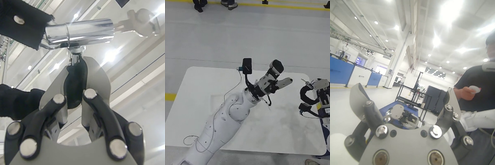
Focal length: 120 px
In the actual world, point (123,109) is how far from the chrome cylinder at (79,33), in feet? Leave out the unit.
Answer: 15.2
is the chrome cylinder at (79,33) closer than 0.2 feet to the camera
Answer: no
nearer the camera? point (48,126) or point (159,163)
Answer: point (48,126)
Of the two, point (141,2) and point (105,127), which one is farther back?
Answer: point (141,2)
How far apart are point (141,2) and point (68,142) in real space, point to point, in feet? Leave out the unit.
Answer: 18.5
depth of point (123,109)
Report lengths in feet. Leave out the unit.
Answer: 14.5
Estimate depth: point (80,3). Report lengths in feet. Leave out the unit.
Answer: 14.1
